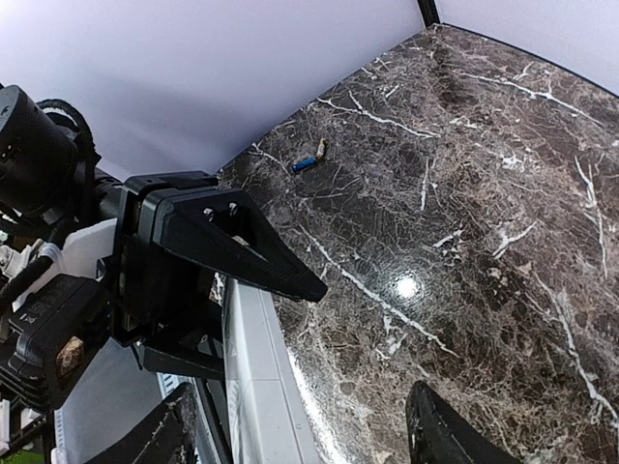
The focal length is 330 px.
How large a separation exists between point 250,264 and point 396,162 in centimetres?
37.2

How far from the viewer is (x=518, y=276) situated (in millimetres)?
298

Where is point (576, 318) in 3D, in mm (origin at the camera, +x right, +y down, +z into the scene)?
(276, 85, 244)

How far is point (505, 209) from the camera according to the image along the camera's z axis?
13.45 inches

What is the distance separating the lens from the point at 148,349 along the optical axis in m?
0.158

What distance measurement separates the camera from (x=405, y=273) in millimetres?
365

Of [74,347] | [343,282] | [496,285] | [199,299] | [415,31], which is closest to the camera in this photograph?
[74,347]

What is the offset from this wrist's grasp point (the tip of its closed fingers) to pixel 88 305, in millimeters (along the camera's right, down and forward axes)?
(-79, -25, 10)

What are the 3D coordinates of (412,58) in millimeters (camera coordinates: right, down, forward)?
(224, -349, 575)

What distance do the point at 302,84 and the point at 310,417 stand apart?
0.612 m

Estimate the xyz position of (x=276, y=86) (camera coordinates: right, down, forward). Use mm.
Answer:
(-50, -300, 634)

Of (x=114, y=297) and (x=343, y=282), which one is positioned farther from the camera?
(x=343, y=282)

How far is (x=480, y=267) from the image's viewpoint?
1.066ft

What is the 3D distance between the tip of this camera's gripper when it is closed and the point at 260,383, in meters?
0.014

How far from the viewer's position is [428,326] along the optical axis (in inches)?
12.62

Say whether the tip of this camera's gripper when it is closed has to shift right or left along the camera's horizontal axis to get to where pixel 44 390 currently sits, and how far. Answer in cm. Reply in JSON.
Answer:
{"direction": "left", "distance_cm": 8.5}

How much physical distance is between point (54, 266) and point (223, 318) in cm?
8.8

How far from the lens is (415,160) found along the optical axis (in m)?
0.440

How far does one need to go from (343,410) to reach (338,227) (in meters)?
0.233

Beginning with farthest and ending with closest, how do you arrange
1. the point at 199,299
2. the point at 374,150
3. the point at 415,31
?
the point at 415,31
the point at 374,150
the point at 199,299

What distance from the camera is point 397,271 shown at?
14.64 inches

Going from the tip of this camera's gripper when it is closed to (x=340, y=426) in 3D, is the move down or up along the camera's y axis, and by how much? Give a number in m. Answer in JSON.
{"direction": "down", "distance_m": 0.150}

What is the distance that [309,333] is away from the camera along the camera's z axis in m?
0.381

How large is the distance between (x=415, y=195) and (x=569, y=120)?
0.270 m

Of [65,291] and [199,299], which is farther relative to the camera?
[199,299]

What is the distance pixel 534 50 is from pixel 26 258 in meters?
1.653
